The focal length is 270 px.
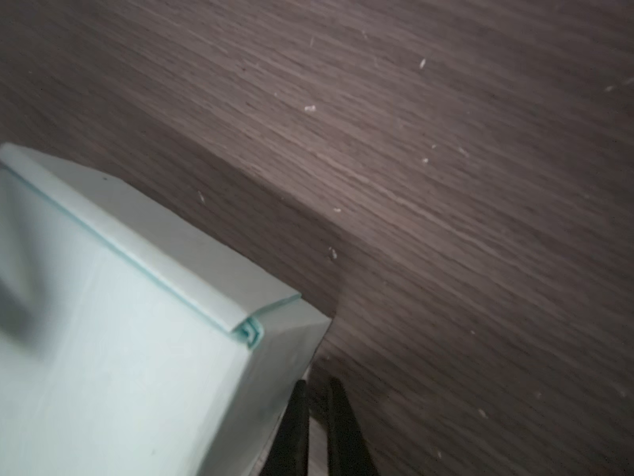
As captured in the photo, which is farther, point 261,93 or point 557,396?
point 261,93

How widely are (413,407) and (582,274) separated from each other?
0.216 feet

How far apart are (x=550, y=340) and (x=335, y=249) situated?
7.3 cm

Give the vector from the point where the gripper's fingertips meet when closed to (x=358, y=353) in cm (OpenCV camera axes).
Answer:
(1.5, -1.2, 0.2)

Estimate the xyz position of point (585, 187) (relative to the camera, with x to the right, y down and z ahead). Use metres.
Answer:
(0.082, -0.015, 0.081)

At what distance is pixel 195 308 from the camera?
6.3 centimetres

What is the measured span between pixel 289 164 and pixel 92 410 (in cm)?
9.2

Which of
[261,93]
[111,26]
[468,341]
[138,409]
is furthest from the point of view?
[111,26]

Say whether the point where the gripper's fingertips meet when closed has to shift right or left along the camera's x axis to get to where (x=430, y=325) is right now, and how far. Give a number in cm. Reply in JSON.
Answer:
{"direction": "right", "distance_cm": 3.9}

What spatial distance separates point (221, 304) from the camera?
64 millimetres

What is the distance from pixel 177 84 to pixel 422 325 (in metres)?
0.138

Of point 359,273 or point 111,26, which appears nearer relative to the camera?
point 359,273

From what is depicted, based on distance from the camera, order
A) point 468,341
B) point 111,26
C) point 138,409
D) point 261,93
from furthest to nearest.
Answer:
1. point 111,26
2. point 261,93
3. point 468,341
4. point 138,409

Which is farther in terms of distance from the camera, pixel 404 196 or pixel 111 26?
pixel 111 26

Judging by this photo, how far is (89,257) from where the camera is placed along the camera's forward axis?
7.3 centimetres

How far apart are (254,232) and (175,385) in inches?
2.23

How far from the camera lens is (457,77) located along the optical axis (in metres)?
0.091

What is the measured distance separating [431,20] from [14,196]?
5.70 inches

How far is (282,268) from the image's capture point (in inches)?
4.10

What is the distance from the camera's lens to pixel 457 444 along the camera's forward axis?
0.087 metres

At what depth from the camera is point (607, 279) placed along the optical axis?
79 millimetres

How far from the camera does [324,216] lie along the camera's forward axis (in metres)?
0.101

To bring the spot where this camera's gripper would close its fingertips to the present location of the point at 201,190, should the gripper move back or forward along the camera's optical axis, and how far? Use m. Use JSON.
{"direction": "forward", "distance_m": 0.021}

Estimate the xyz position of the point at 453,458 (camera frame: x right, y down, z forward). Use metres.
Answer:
(0.045, 0.068, 0.087)

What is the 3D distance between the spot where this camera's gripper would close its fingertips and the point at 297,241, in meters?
0.051

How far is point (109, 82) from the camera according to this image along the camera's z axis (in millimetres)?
130

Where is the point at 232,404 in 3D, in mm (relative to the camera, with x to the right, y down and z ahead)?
(-20, 37, 63)
